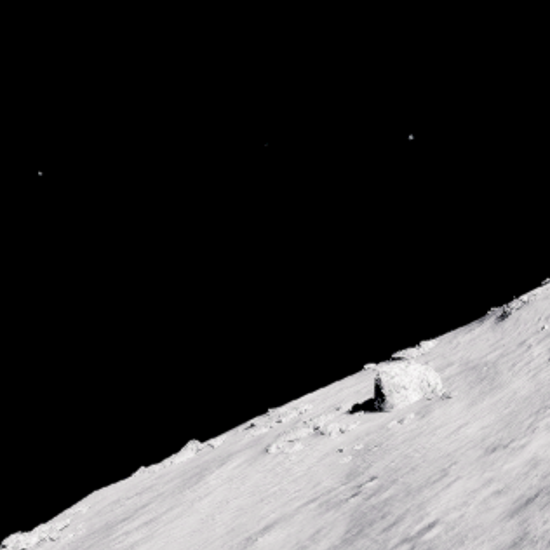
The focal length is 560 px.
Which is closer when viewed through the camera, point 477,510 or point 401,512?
point 477,510

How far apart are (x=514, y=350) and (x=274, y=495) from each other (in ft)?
47.7

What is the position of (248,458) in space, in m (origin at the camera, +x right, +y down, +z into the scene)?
(-1.28, 9.93, 29.66)

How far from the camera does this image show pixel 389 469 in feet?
61.8

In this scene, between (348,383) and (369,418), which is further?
(348,383)

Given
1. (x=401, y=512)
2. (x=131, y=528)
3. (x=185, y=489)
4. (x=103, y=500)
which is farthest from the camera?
(x=103, y=500)

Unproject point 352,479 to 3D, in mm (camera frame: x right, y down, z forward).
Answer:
(2876, 7485, 19636)

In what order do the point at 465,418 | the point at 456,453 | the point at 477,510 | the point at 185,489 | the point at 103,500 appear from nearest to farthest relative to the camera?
1. the point at 477,510
2. the point at 456,453
3. the point at 465,418
4. the point at 185,489
5. the point at 103,500

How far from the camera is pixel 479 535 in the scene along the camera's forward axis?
36.5 feet

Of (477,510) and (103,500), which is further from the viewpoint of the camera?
(103,500)

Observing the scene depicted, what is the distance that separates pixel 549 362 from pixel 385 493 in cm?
1020

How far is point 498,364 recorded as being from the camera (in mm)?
26255

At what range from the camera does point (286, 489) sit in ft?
72.4

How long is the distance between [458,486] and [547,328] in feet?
59.1

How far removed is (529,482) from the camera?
1227 cm

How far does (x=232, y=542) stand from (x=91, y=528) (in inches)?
553

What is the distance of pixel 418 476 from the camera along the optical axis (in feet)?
55.5

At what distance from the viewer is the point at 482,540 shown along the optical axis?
10.8 metres

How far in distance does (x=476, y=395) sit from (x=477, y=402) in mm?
1193

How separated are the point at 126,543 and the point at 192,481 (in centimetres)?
598

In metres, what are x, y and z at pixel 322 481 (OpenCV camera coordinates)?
(1.93, 8.03, 21.01)

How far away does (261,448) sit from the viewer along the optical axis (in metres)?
30.6

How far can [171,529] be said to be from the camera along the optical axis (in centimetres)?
2371
